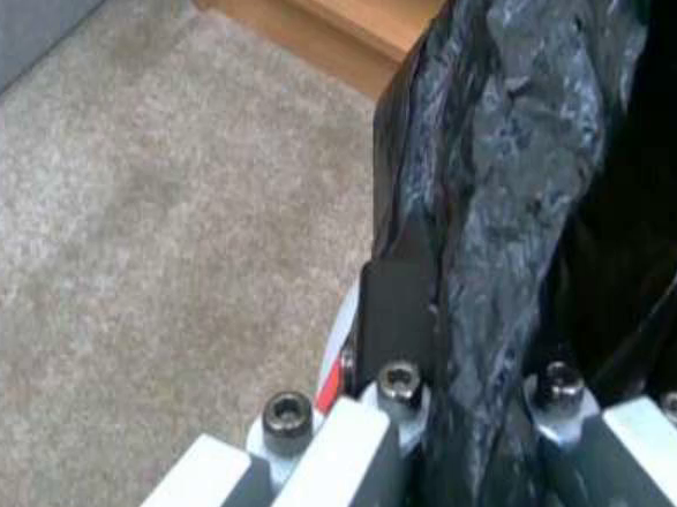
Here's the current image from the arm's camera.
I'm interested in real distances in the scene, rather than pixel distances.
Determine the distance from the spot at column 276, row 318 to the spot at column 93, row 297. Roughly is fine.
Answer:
Best guess: 5 inches.
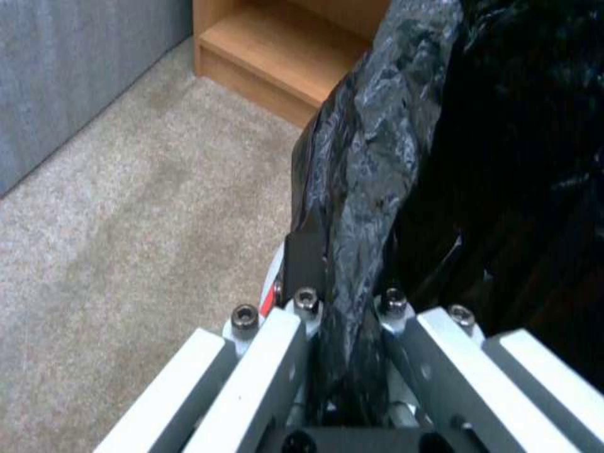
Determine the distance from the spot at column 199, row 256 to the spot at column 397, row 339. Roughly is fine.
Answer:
Best guess: 15 inches.
